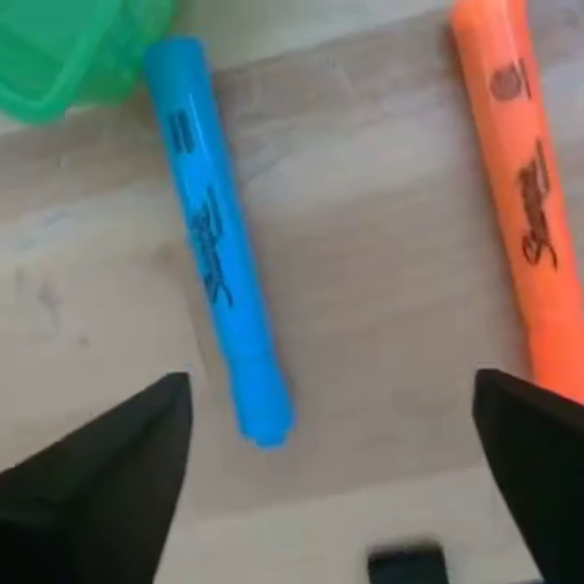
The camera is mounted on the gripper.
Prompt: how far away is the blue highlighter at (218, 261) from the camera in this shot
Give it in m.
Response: Looking through the camera, the blue highlighter at (218, 261) is about 0.157 m away.

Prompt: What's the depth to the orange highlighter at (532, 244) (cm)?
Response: Relative to the camera, the orange highlighter at (532, 244) sits at a depth of 14.7 cm.

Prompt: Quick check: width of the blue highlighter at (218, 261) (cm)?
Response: The real-world width of the blue highlighter at (218, 261) is close to 1.8 cm.

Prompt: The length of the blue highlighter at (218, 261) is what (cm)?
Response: The longest side of the blue highlighter at (218, 261) is approximately 12.4 cm.

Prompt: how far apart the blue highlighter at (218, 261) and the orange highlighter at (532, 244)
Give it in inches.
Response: distance from the blue highlighter at (218, 261) to the orange highlighter at (532, 244) is roughly 3.5 in

